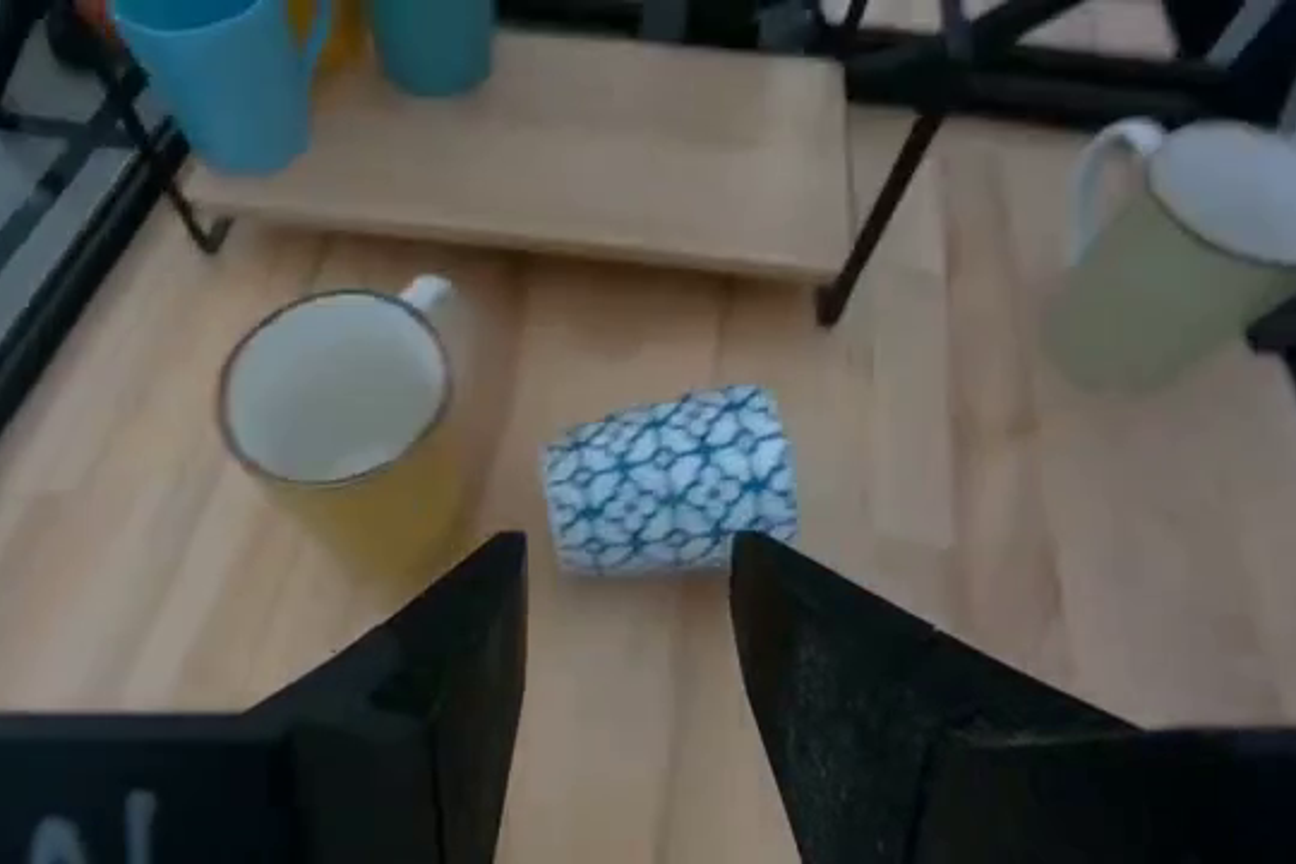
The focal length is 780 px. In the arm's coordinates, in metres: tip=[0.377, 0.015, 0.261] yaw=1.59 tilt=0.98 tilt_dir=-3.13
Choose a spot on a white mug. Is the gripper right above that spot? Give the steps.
White mug: at (1179, 236)
Where the gripper would land: (594, 857)
Offset right in the picture ≈ 0.276 m
Offset up in the picture ≈ 0.243 m
Picture right, in the arm's axes = (cos(yaw), sin(yaw)) = (cos(1.59), sin(1.59)) = (-0.019, 1.000)
Picture up, in the arm's axes = (-sin(yaw), cos(yaw)) = (-1.000, -0.019)
Move = offset right × picture right + offset up × picture up = 0.276 × (-0.019, 1.000) + 0.243 × (-1.000, -0.019) = (-0.248, 0.271) m
Goal = tip + move = (0.377, 0.015) + (-0.248, 0.271) = (0.129, 0.286) m
Length of the move = √((-0.248)² + 0.271²) = 0.367 m
Lined up (within 0.02 m)? 0.367 ≥ 0.02, so no
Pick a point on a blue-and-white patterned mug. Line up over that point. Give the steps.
Blue-and-white patterned mug: at (668, 481)
Where the gripper would land: (594, 857)
Offset right in the picture ≈ 0.032 m
Offset up in the picture ≈ 0.132 m
Picture right, in the arm's axes = (cos(yaw), sin(yaw)) = (cos(1.59), sin(1.59)) = (-0.019, 1.000)
Picture up, in the arm's axes = (-sin(yaw), cos(yaw)) = (-1.000, -0.019)
Move = offset right × picture right + offset up × picture up = 0.032 × (-0.019, 1.000) + 0.132 × (-1.000, -0.019) = (-0.133, 0.029) m
Goal = tip + move = (0.377, 0.015) + (-0.133, 0.029) = (0.244, 0.044) m
Length of the move = √((-0.133)² + 0.029²) = 0.136 m
Lined up before moving (within 0.02 m)? 0.136 ≥ 0.02, so no
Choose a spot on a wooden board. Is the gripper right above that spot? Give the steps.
Wooden board: at (591, 157)
Where the gripper would land: (594, 857)
Offset right in the picture ≈ 0.001 m
Offset up in the picture ≈ 0.380 m
Picture right, in the arm's axes = (cos(yaw), sin(yaw)) = (cos(1.59), sin(1.59)) = (-0.019, 1.000)
Picture up, in the arm's axes = (-sin(yaw), cos(yaw)) = (-1.000, -0.019)
Move = offset right × picture right + offset up × picture up = 0.001 × (-0.019, 1.000) + 0.380 × (-1.000, -0.019) = (-0.380, -0.006) m
Goal = tip + move = (0.377, 0.015) + (-0.380, -0.006) = (-0.003, 0.009) m
Length of the move = √((-0.380)² + (-0.006)²) = 0.380 m
Lined up (within 0.02 m)? 0.380 ≥ 0.02, so no
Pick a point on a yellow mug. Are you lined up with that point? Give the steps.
Yellow mug: at (339, 414)
Where the gripper would land: (594, 857)
Offset right in the picture ≈ -0.104 m
Offset up in the picture ≈ 0.145 m
Picture right, in the arm's axes = (cos(yaw), sin(yaw)) = (cos(1.59), sin(1.59)) = (-0.019, 1.000)
Picture up, in the arm's axes = (-sin(yaw), cos(yaw)) = (-1.000, -0.019)
Move = offset right × picture right + offset up × picture up = -0.104 × (-0.019, 1.000) + 0.145 × (-1.000, -0.019) = (-0.143, -0.107) m
Goal = tip + move = (0.377, 0.015) + (-0.143, -0.107) = (0.234, -0.092) m
Length of the move = √((-0.143)² + (-0.107)²) = 0.179 m
Lined up (within 0.02 m)? 0.179 ≥ 0.02, so no
